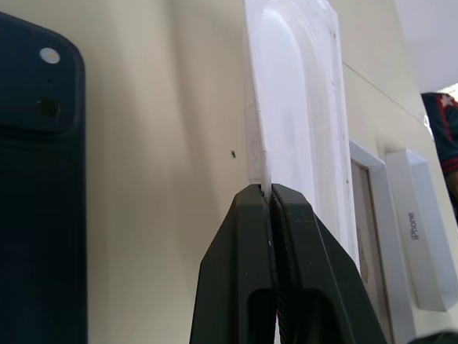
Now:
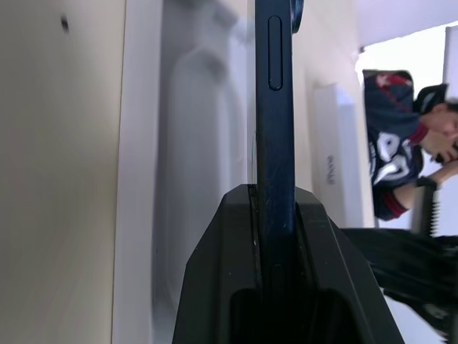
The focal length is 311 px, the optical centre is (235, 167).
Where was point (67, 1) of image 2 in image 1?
[230, 140]
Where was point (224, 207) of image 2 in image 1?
on the gripper
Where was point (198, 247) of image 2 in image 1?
on the gripper
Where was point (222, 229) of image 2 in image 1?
on the gripper
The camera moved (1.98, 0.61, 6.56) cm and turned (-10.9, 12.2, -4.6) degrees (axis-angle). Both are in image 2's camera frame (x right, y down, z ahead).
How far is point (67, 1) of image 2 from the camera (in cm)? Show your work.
Same point in image 1: (230, 140)
Lens distortion: small
Without the rotation = (230, 140) rotated by (10.9, -12.2, 4.6) degrees = (166, 74)
Shift in x = 166 - 67 = 99 px
Pixels from centre = 166 - 235 = -69 px
Depth = (focal length × move right - pixels from centre × move ahead) / shift = (311 × 1.98 - (-69) × 6.56) / 99 = (615.78 - (-452.64)) / 99 = 1068.42 / 99 = 10.8 cm
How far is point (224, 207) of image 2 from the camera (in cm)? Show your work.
Same point in image 1: it moves with the camera, so can't triangulate
Depth ≈ 7.7 cm
